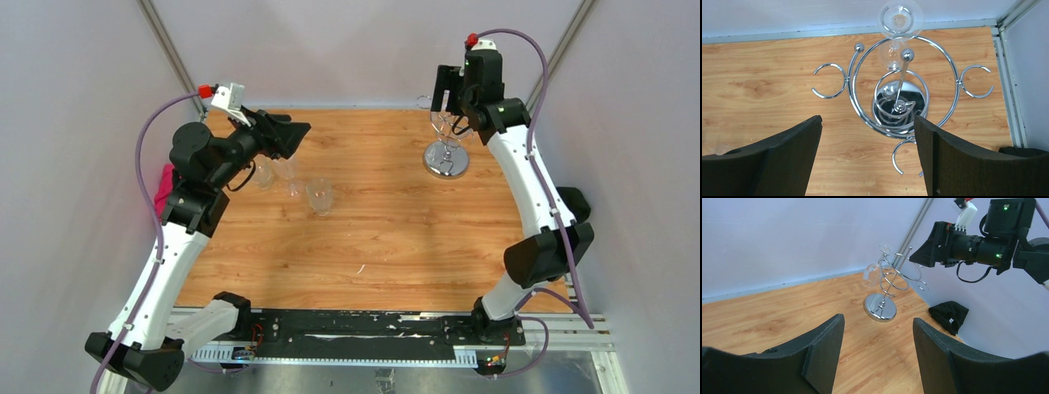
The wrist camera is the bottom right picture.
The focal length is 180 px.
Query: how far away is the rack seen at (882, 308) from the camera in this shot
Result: 73.9 cm
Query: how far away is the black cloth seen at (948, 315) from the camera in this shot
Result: 80.6 cm
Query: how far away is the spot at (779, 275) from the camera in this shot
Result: 64.0 cm
